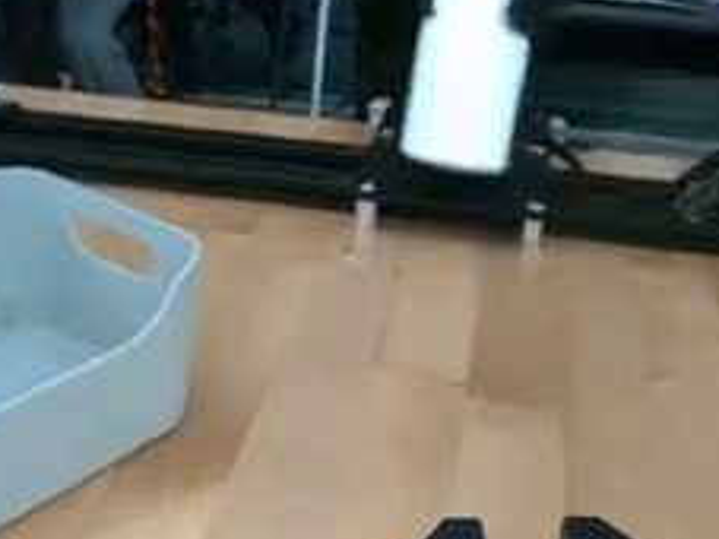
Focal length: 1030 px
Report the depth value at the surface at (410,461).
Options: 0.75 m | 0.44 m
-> 0.44 m
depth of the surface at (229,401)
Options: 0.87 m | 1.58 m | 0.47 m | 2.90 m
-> 0.47 m
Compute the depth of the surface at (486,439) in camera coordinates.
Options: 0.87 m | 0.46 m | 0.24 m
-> 0.46 m
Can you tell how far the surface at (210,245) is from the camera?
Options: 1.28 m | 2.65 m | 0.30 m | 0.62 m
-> 0.62 m
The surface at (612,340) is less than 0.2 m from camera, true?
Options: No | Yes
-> No
